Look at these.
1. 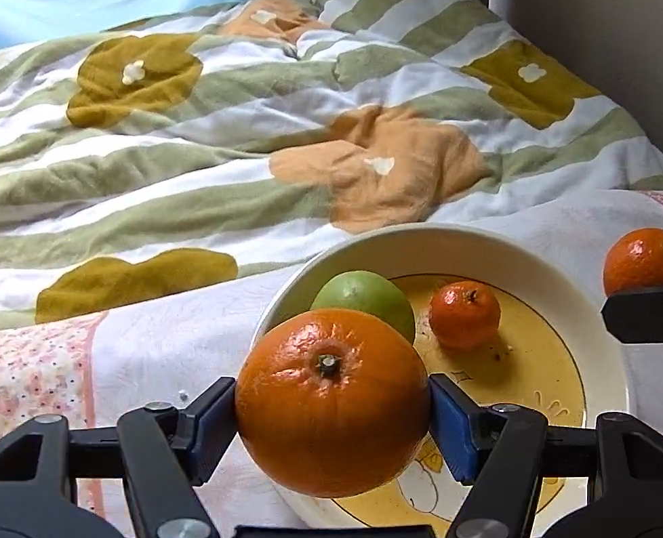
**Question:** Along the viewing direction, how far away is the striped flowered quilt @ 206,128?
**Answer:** 721 mm

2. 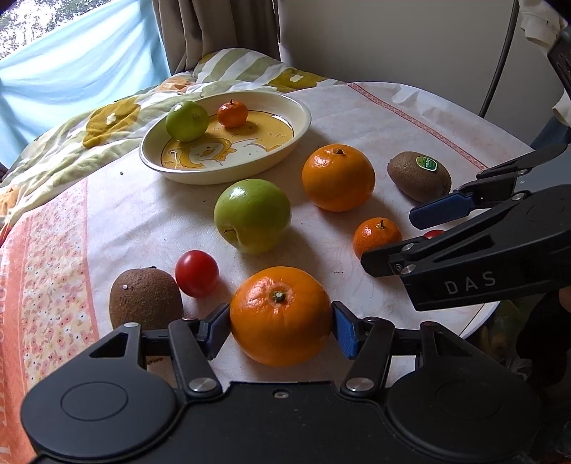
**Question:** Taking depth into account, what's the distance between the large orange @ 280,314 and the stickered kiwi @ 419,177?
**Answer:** 179 mm

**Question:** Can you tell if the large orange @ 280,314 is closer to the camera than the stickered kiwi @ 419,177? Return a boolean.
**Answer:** True

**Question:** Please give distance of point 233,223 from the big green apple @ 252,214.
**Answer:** 14 mm

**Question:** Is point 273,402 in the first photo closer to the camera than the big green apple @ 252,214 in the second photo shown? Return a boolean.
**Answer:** True

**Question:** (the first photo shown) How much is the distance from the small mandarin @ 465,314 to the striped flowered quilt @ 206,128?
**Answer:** 577 mm

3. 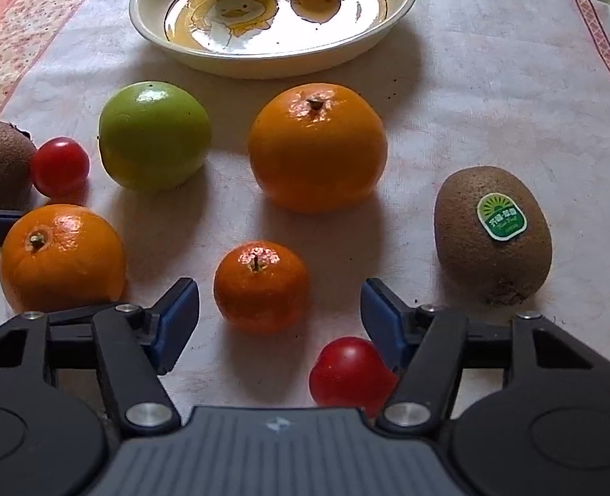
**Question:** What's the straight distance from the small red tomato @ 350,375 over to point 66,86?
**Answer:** 267 mm

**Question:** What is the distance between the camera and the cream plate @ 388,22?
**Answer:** 224 mm

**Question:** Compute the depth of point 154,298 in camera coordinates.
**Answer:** 190 mm

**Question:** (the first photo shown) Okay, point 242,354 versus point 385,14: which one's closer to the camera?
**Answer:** Point 242,354

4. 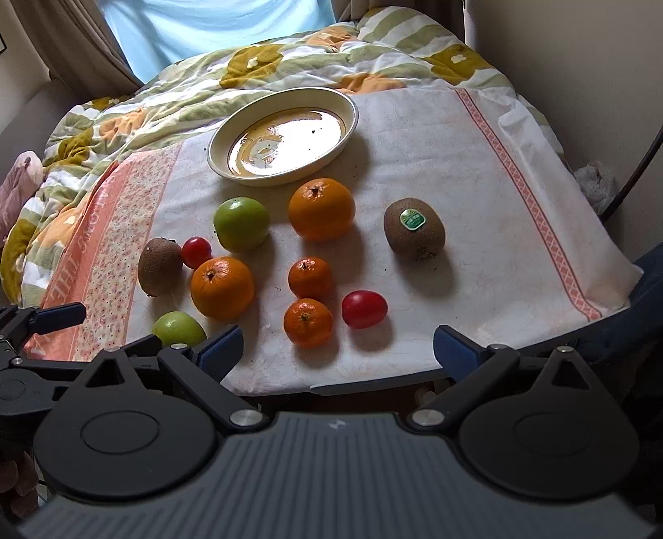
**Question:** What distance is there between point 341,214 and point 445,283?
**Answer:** 108 mm

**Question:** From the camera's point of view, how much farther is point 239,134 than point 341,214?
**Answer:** 145 mm

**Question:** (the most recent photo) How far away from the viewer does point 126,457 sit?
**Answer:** 37 mm

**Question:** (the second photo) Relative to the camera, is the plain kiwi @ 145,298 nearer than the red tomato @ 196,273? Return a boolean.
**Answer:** True

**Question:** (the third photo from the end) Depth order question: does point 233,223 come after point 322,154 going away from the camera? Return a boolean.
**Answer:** False

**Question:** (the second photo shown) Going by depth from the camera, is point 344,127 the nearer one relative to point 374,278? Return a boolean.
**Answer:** False

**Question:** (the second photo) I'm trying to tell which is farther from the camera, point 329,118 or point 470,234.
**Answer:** Point 329,118

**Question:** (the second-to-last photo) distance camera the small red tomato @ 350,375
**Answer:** 152 mm

